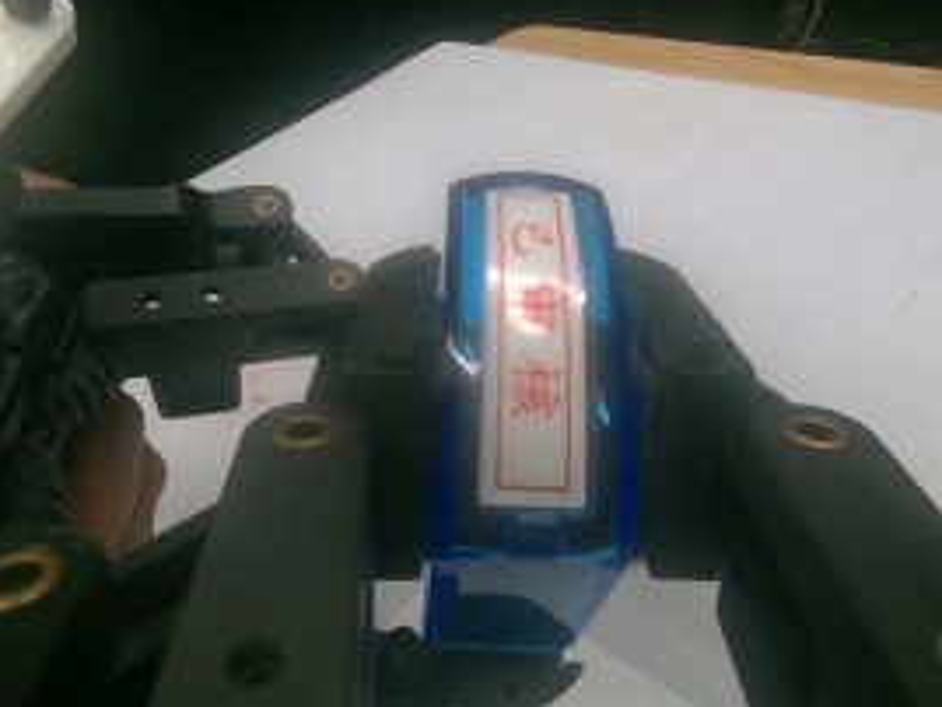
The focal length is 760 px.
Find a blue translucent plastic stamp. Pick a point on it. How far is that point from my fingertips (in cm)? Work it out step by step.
Where the fingertips would meet: at (514, 334), depth ~ 11.2 cm
Blue translucent plastic stamp: at (534, 488), depth ~ 8.1 cm
Forward = object depth - fingertip depth = 8.1 - 11.2 = -3.1 cm
Right of the fingertips ~ 0.0 cm
Down from the fingertips ~ 1.5 cm
Total distance = sqrt(forward**2 + right**2 + down**2) = sqrt((-3.1)**2 + 0.0**2 + 1.5**2) = 3.4 cm
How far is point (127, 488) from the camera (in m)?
0.155
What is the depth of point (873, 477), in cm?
6.5
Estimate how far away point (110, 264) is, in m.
0.142
